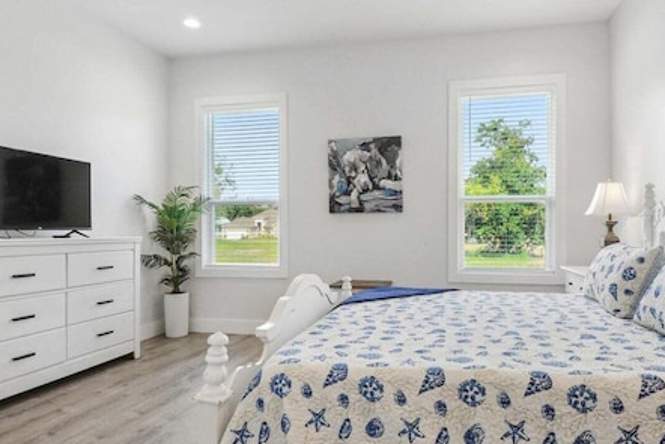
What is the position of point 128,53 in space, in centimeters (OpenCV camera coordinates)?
(-185, -153, 446)

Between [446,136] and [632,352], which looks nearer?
[632,352]

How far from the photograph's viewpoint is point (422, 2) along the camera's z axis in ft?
12.1

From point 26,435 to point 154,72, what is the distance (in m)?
3.51

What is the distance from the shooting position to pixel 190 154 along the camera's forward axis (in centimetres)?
494

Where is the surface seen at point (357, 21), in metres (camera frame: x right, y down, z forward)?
(0.22, -1.71, 4.06)

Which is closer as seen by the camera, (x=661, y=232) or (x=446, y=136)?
(x=661, y=232)

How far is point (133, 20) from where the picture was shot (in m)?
4.17

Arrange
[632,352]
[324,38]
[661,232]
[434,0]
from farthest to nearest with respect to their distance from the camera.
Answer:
[324,38] > [434,0] > [661,232] > [632,352]

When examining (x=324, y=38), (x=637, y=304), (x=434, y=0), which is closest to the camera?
(x=637, y=304)

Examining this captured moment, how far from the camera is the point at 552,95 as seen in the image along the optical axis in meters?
3.99

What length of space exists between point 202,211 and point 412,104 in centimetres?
229

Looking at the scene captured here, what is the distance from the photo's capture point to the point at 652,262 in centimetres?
214

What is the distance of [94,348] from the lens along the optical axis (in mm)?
3488

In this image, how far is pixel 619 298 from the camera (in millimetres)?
2123

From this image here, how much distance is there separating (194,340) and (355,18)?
3.24m

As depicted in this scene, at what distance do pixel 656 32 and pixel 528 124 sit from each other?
1.20 m

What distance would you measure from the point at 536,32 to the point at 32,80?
401cm

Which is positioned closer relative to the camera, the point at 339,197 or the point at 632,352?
the point at 632,352

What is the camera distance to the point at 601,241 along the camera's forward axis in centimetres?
382

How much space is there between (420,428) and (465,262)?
3019mm

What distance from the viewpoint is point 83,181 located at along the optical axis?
12.3ft

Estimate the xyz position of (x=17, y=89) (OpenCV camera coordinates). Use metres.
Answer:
(-2.17, -0.91, 3.42)
